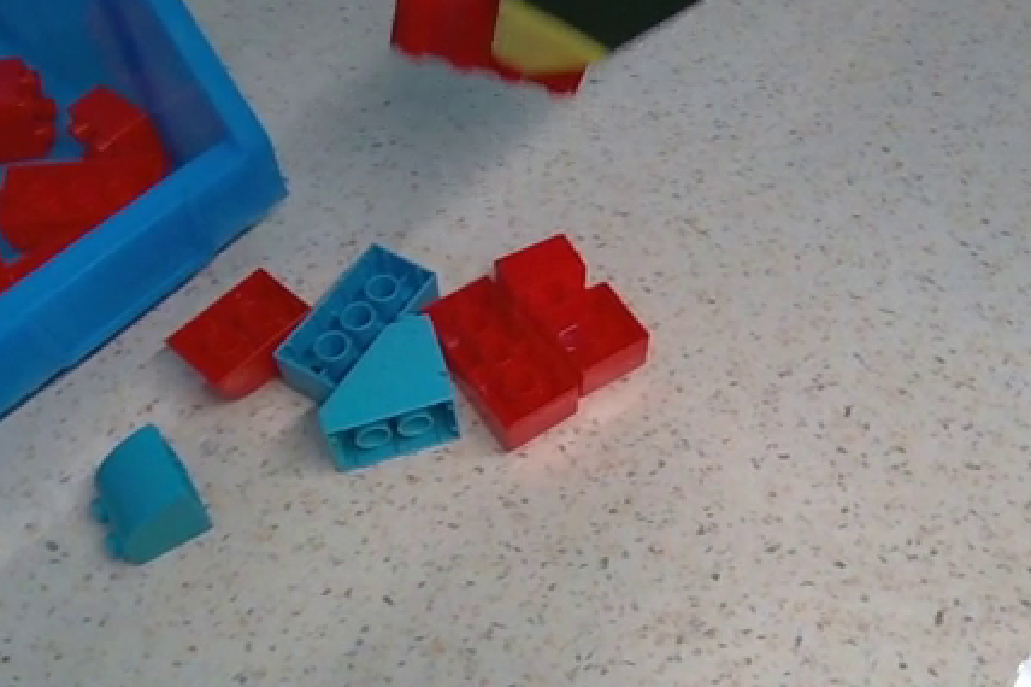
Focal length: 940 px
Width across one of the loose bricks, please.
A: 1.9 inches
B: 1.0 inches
A: 1.9 inches
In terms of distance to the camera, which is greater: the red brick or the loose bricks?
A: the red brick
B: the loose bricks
B: the loose bricks
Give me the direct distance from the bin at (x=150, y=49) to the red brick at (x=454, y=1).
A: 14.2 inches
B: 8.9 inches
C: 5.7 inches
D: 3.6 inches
C: 5.7 inches
